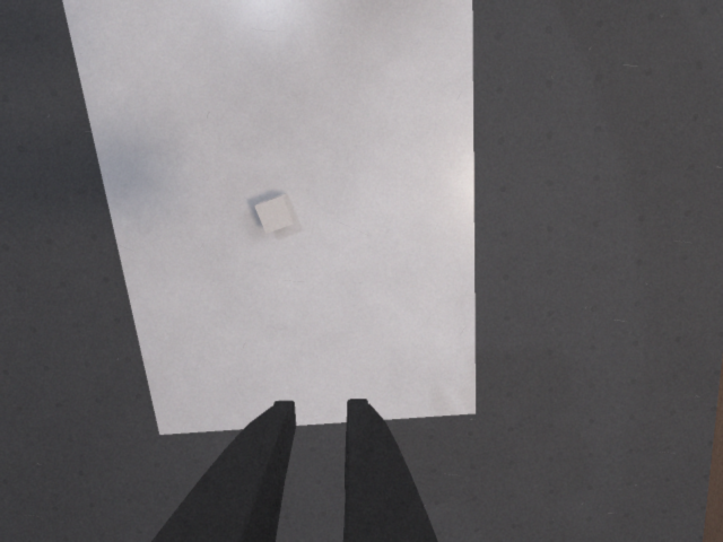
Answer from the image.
Input: I need to know: is the block at x=276, y=212 over 20 centimetres from the camera?
[A] No
[B] Yes
Output: B
Input: how far apart the spot at x=53, y=119 and the block at x=276, y=212
[A] 9.6 centimetres
[B] 19.3 centimetres
Output: B
Input: camera to the spot at x=53, y=119 distance pls
[A] 36.8 centimetres
[B] 20.4 centimetres
Output: A
Input: What's farther from the viewpoint: the spot at x=680, y=466 or the spot at x=707, y=184?
[A] the spot at x=707, y=184
[B] the spot at x=680, y=466
Output: B
Input: I'd like the distance from the camera to the spot at x=444, y=453.
[A] 23.2 centimetres
[B] 88.7 centimetres
[C] 45.4 centimetres
Output: C
Input: In the actual world, the spot at x=599, y=146 is how far from the spot at x=338, y=193?
[A] 62.3 centimetres
[B] 21.5 centimetres
[C] 36.6 centimetres
Output: B
Input: How far away does the spot at x=338, y=193 sit from the point where this was shot?
[A] 38.2 centimetres
[B] 23.6 centimetres
[C] 14.5 centimetres
[D] 62.0 centimetres
Output: A
Input: Distance from the spot at x=707, y=184 to the spot at x=680, y=466?
[A] 13.5 centimetres
[B] 27.9 centimetres
Output: B
